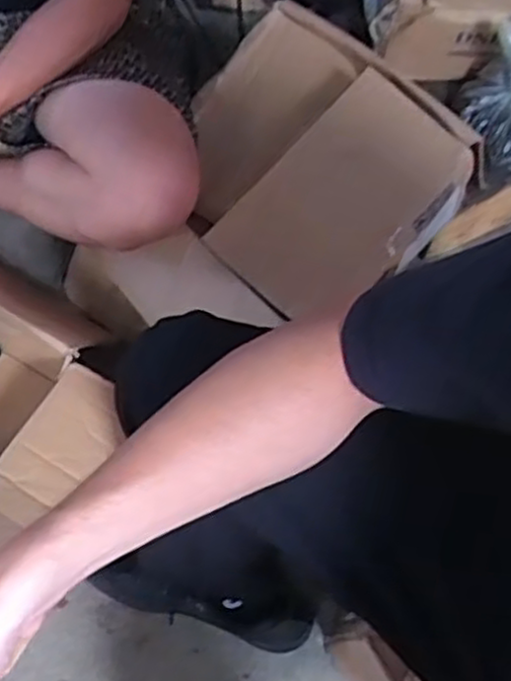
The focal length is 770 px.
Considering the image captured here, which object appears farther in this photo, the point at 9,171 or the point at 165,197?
the point at 9,171

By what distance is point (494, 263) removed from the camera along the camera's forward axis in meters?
0.363

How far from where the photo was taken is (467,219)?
1044mm

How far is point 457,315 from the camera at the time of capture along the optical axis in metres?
0.374

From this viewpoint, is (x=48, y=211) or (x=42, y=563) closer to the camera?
(x=42, y=563)

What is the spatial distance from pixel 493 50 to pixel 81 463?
0.748 m

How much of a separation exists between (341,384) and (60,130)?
1.854ft

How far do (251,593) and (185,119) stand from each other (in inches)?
19.55

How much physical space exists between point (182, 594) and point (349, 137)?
0.516m

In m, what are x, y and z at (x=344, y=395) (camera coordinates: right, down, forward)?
(0.050, 0.031, 0.433)

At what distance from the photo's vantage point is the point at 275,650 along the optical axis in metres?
0.852

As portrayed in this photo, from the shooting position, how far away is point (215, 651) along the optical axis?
84.6 cm

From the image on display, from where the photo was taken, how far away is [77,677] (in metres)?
0.815

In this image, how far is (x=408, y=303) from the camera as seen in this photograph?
0.410 metres

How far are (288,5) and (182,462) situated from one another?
0.724 m

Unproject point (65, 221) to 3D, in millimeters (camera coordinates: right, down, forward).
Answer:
(-204, -127, 820)

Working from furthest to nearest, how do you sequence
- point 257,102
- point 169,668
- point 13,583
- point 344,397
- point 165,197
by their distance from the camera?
point 257,102, point 169,668, point 165,197, point 344,397, point 13,583

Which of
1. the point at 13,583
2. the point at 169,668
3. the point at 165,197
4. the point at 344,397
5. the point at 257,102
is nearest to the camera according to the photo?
the point at 13,583

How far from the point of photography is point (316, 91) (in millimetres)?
947

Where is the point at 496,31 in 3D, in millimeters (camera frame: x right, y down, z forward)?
(302, -388, 1021)

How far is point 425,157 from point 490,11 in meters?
0.256

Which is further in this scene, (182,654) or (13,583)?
(182,654)

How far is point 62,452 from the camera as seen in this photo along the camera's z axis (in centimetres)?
78.1
